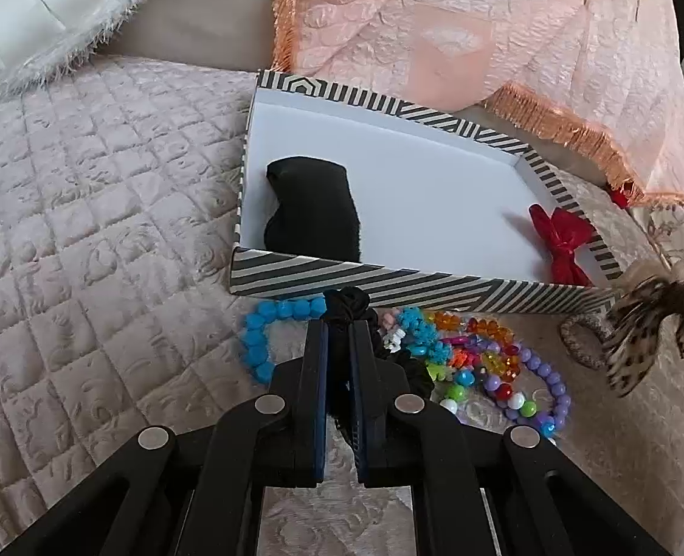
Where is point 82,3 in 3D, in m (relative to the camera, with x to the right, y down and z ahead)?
(-0.246, -0.251, 0.217)

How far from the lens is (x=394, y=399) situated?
85mm

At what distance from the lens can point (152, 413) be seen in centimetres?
13.7

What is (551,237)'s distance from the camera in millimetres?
299

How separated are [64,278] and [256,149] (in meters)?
0.174

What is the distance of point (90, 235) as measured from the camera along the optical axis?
0.184 m

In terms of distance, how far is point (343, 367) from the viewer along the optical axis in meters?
0.114

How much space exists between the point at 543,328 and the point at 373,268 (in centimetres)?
15.8

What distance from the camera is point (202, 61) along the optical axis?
0.407 m

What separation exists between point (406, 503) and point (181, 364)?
119mm

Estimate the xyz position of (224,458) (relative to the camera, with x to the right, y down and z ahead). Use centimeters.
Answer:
(-2.3, 3.6, 6.5)

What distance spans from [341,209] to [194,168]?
125 mm

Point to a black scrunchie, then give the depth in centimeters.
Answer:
(349, 305), 14.1 centimeters

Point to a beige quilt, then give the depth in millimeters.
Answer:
(36, 241), 165 millimeters

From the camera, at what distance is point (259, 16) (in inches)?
14.55

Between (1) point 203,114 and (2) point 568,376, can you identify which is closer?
(2) point 568,376

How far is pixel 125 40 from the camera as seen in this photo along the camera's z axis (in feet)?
1.188

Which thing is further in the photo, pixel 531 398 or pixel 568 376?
pixel 568 376

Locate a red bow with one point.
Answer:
[562, 235]

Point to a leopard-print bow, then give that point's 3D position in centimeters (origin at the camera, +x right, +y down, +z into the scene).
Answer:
[644, 326], at (18.2, 3.4, 17.1)

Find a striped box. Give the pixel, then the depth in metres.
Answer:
(400, 284), 0.195 metres
